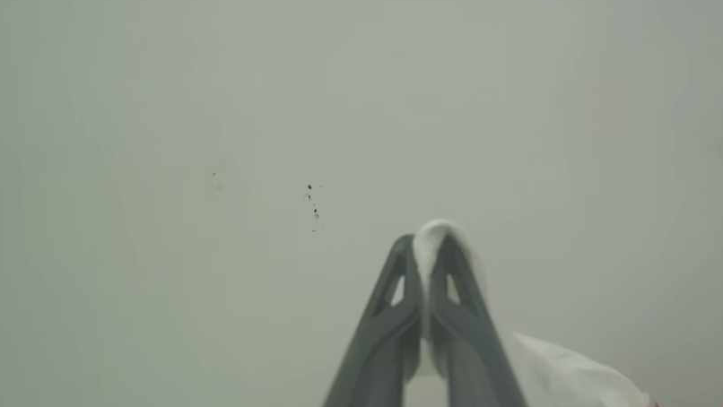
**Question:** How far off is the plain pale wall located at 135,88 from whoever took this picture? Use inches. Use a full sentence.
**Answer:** The camera is separated from the plain pale wall located at 135,88 by 21.3 inches.

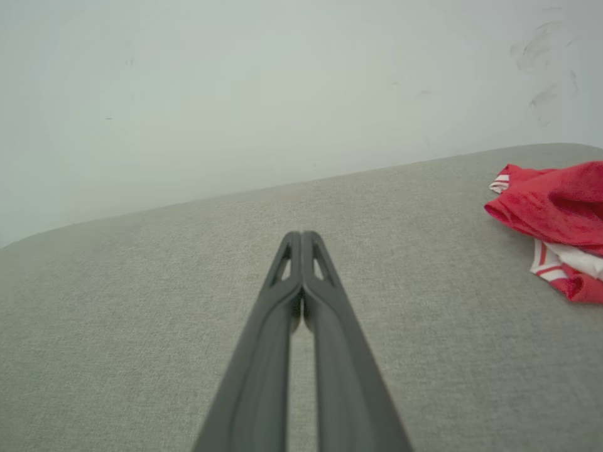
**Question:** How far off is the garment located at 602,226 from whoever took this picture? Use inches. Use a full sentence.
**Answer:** The camera is separated from the garment located at 602,226 by 8.6 inches.

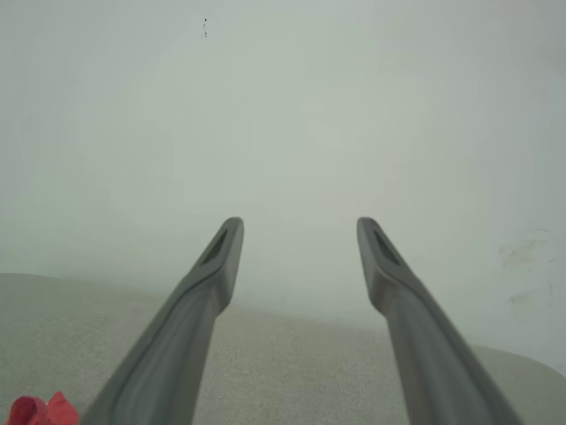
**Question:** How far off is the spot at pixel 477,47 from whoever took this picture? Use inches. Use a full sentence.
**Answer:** The camera is separated from the spot at pixel 477,47 by 18.3 inches.

